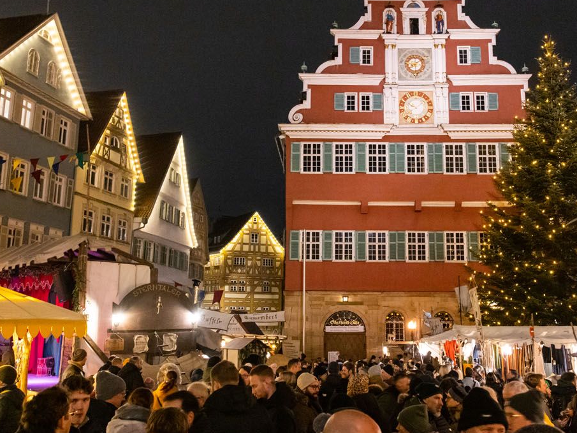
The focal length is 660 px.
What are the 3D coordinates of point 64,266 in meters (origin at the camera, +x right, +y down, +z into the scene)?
(-5.28, 1.18, 15.95)

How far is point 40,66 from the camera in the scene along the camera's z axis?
26.4 meters

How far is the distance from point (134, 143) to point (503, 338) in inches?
866

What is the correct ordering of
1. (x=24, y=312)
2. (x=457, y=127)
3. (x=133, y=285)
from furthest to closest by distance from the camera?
(x=457, y=127) → (x=133, y=285) → (x=24, y=312)

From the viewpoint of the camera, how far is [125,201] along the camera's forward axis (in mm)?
32194

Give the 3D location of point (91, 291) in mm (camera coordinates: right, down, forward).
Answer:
(-5050, 1921, 17390)

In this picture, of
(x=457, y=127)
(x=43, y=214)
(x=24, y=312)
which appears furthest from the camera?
(x=457, y=127)

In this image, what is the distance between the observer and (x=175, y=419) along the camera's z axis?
12.7 feet

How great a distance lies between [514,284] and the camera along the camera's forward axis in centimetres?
2470

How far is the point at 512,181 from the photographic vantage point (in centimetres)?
2558

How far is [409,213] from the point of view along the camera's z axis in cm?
3346

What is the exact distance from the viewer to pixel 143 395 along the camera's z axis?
5.35 metres

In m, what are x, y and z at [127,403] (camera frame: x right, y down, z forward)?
(-1.18, 1.37, 4.99)

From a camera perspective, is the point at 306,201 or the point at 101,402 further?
the point at 306,201

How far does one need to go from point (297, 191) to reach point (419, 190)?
6215 mm

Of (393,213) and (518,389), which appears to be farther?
(393,213)

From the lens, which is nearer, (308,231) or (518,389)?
(518,389)

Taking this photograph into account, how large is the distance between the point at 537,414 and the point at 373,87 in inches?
1217

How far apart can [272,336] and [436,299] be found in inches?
329

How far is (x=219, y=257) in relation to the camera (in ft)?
209

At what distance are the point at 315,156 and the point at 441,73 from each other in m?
7.83

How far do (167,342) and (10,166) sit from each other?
10111 millimetres

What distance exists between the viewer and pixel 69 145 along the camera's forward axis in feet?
92.5
